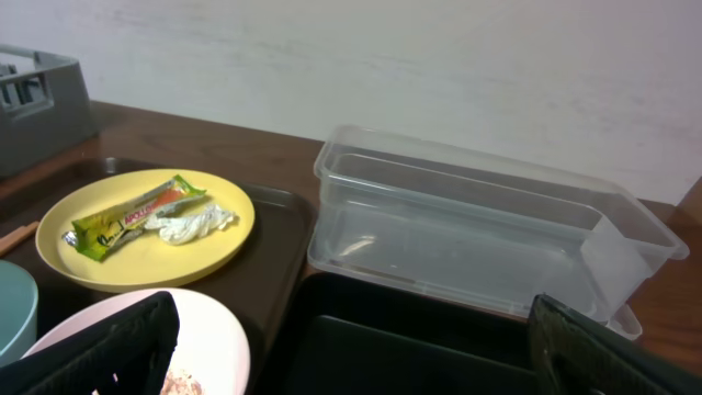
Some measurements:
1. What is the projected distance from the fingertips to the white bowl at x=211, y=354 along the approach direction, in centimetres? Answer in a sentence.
Along the tool axis, the white bowl at x=211, y=354 sits beyond the tool tip by 9.6 cm.
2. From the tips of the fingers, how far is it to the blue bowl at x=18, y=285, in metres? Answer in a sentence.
Measured at the fingertips, my distance to the blue bowl at x=18, y=285 is 0.256 m.
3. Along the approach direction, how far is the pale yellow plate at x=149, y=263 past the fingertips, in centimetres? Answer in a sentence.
The forward distance from the fingertips along the gripper's pointing direction to the pale yellow plate at x=149, y=263 is 18.8 cm.
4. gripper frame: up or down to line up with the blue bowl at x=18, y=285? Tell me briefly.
It's down in the gripper's frame.
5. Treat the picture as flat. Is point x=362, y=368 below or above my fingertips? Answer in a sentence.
Point x=362, y=368 appears below the fingertips in the picture.
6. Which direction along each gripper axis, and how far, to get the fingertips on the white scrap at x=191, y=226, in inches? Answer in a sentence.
It's 6.1 in left, 4.0 in down and 9.1 in forward in the gripper's frame.
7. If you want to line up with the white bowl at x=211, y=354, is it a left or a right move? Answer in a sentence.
With the gripper as reference, the white bowl at x=211, y=354 sits to the left.
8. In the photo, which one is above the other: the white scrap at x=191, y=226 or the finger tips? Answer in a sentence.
In the photo, the white scrap at x=191, y=226 is above the finger tips.
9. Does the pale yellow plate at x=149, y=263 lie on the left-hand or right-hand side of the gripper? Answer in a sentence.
Horizontally, the pale yellow plate at x=149, y=263 is offset from the gripper to the left.
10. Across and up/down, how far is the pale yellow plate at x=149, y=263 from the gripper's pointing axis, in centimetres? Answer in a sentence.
It's 17.8 cm left and 11.5 cm down in the gripper's frame.
